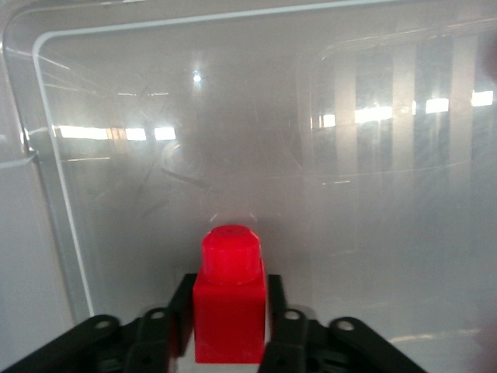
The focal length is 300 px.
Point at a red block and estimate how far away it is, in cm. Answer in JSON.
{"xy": [229, 327], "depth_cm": 12.7}
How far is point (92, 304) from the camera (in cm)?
16.9
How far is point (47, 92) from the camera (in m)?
0.147
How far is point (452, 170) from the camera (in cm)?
15.5
